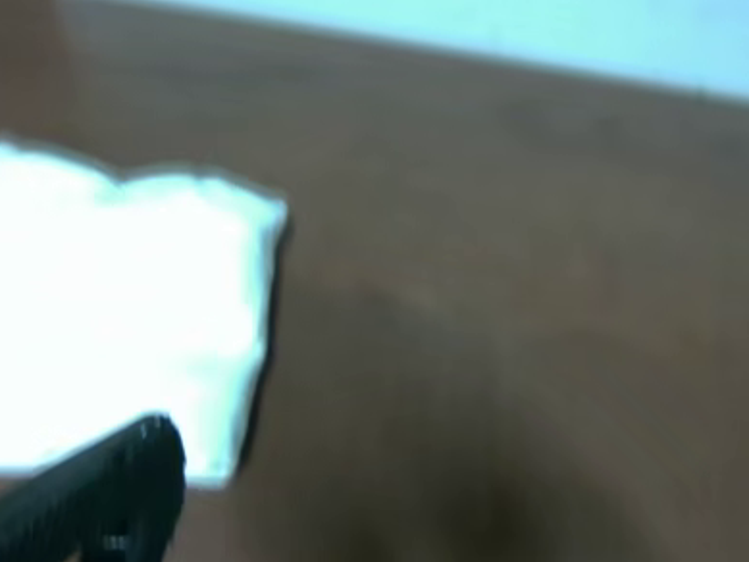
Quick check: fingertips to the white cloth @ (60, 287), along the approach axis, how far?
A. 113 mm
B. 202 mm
B
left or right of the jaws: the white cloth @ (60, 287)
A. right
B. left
B
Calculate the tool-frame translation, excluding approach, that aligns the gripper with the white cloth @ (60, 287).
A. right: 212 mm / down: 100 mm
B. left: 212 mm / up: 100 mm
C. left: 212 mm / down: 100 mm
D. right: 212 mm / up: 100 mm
C
